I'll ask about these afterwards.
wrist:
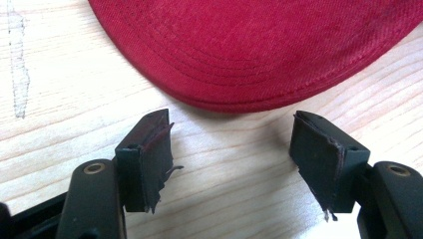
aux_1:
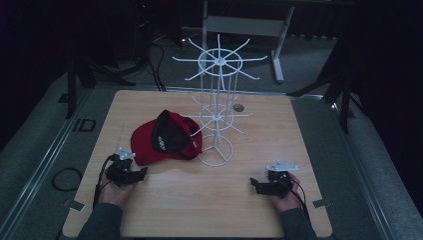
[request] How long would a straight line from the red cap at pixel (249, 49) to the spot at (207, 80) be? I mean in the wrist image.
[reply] 0.034 meters
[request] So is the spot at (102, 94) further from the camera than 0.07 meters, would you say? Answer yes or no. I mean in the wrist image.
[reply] yes
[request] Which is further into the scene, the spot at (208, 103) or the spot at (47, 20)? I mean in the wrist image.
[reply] the spot at (47, 20)
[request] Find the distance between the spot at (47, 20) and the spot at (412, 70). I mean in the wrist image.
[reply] 0.236 meters
